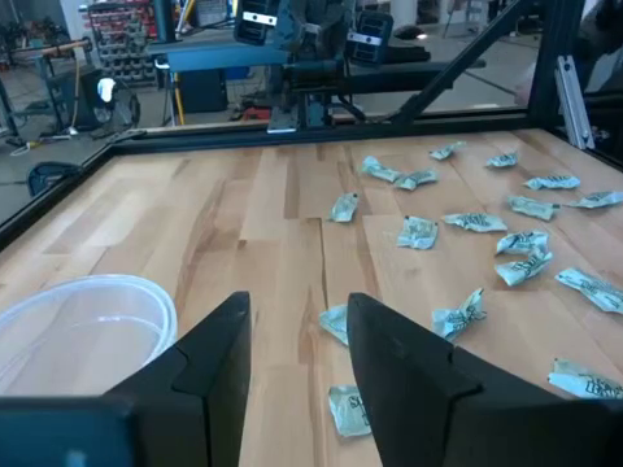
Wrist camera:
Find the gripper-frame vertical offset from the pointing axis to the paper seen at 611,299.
Down: 2.6 inches
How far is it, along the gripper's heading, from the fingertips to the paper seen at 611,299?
5.1 inches
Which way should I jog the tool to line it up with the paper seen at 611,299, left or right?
Right
